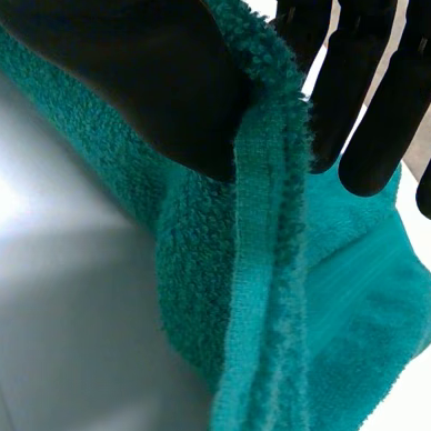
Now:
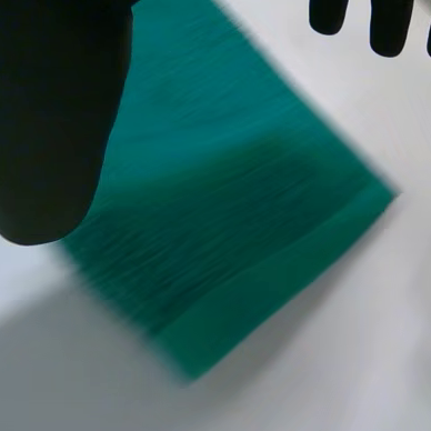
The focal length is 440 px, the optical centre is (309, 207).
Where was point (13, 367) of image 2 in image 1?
out of view
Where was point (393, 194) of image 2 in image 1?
out of view
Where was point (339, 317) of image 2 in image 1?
out of view
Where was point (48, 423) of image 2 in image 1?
out of view
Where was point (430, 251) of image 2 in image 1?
out of view
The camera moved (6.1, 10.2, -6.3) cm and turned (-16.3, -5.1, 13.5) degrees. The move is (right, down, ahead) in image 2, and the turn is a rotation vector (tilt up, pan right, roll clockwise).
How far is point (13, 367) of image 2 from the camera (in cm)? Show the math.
In image 1: out of view, so can't triangulate
Estimated depth ≈ 14.1 cm
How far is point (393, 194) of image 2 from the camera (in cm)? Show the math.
In image 1: out of view, so can't triangulate
Estimated depth ≈ 30.7 cm
